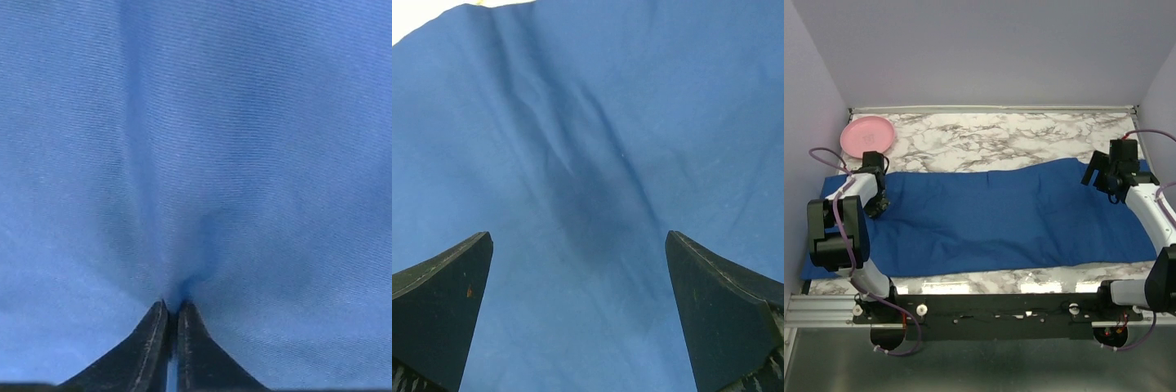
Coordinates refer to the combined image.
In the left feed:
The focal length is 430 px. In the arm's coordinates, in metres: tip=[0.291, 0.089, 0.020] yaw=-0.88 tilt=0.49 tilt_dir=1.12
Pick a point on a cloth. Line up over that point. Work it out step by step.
Cloth: pixel (190, 158)
Where the gripper would land: (178, 305)
Error right in the image ≈ 0.005 m
Error up in the image ≈ 0.054 m
Image right, in the arm's axes = (cos(yaw), sin(yaw)) = (cos(-0.88), sin(-0.88)) = (0.637, -0.771)
Image up, in the arm's axes = (-sin(yaw), cos(yaw)) = (0.771, 0.637)
Move = error right * image right + error up * image up = 0.005 * (0.637, -0.771) + 0.054 * (0.771, 0.637) = (0.045, 0.031) m
Goal = tip + move = (0.291, 0.089) + (0.045, 0.031) = (0.336, 0.120) m
Distance to move = sqrt(0.045^2 + 0.031^2) = 0.055 m
Lined up before the move (within 0.02 m)? 0.055 >= 0.02, so no
